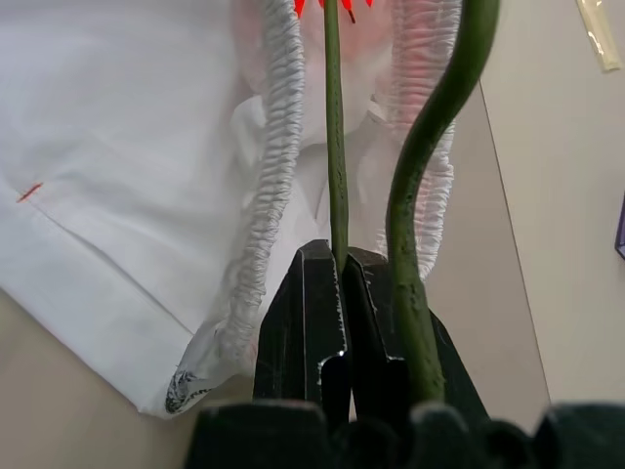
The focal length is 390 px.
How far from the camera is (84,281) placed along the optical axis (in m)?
0.162

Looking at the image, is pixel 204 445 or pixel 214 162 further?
pixel 214 162

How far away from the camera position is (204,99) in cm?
21.5

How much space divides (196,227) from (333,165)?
4.97 inches

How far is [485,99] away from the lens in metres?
0.331

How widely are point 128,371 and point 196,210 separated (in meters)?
0.081

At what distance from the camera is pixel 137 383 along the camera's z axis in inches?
6.33

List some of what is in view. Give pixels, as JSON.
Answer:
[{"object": "gathered waistband", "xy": [278, 147]}]

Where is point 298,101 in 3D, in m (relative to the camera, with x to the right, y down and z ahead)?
(-0.002, -0.032, 0.095)

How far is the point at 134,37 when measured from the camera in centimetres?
20.4

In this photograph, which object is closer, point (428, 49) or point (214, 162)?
point (428, 49)

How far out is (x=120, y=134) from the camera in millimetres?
190

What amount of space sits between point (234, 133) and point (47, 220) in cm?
10.1

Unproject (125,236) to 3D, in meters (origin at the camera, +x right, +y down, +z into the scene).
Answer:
(-0.084, 0.002, 0.178)

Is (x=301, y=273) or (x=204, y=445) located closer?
(x=204, y=445)

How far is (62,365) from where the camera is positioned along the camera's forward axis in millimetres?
157

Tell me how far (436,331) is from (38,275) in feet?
0.520

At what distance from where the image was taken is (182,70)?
0.698 ft
